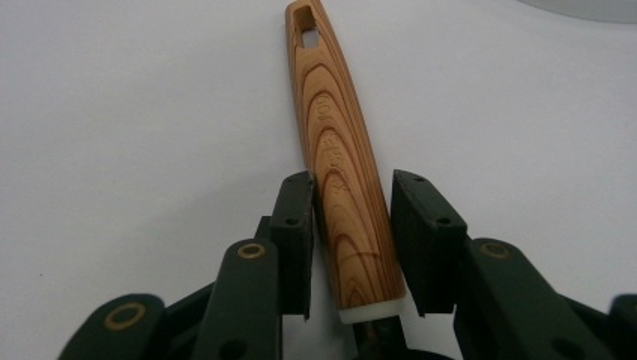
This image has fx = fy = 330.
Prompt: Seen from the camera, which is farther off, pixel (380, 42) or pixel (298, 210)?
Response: pixel (380, 42)

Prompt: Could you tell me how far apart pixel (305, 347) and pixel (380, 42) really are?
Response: around 4.9 inches

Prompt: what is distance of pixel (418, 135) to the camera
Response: around 5.1 inches

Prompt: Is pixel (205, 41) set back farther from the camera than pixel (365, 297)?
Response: yes

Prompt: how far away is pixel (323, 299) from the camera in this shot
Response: around 3.8 inches

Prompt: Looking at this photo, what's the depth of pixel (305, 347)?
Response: around 4.2 inches

